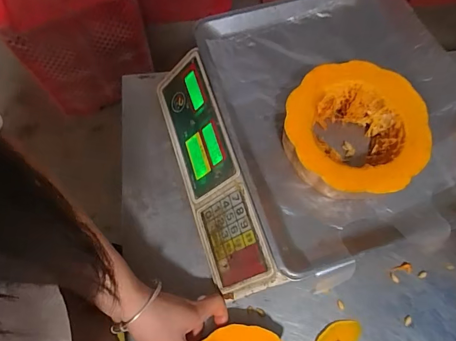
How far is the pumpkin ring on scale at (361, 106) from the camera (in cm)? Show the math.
Edge pixels: (283, 130), (431, 130)
Actual size ≈ 16.1 cm
Apparent size = 431 - 283 = 148 px
Focal length ≈ 360 px
Distance from the camera = focal length · actual size / apparent size = 360 · 16.1 / 148 = 39.2 cm
